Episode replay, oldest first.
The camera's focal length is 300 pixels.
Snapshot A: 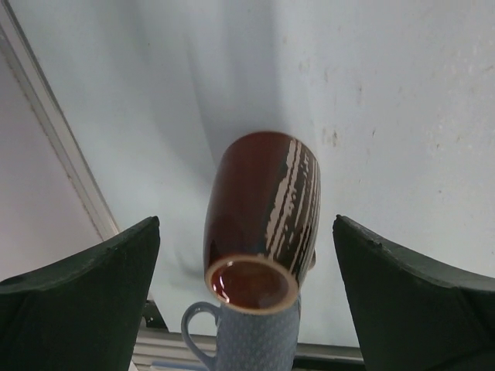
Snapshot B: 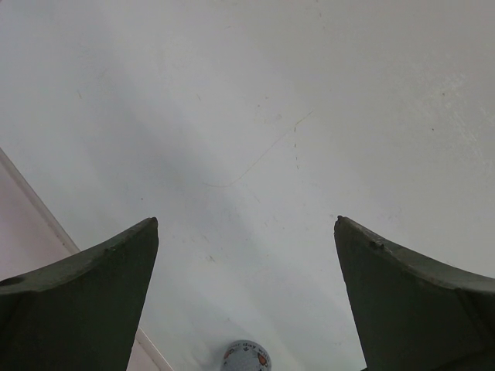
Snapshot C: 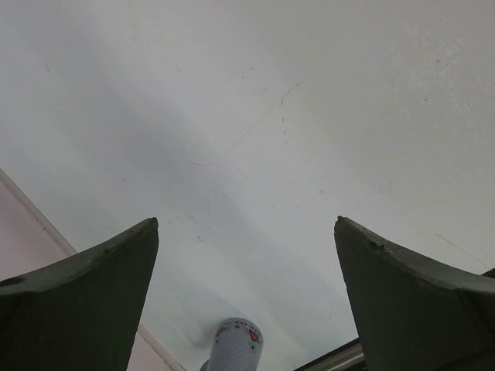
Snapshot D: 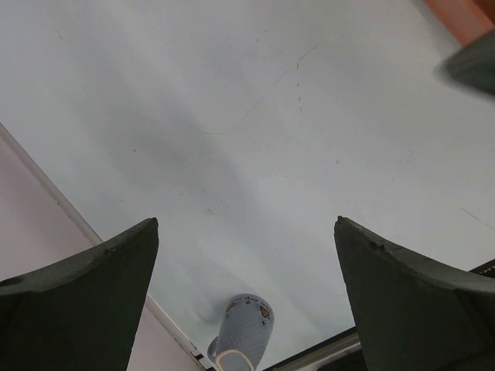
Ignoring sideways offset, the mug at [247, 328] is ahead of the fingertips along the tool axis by 1.9 centimeters.
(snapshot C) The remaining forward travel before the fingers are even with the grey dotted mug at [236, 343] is 1.0 centimeters.
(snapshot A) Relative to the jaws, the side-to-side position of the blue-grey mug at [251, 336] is 0.3 centimeters right.
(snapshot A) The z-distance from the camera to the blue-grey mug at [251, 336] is 21.5 centimeters.
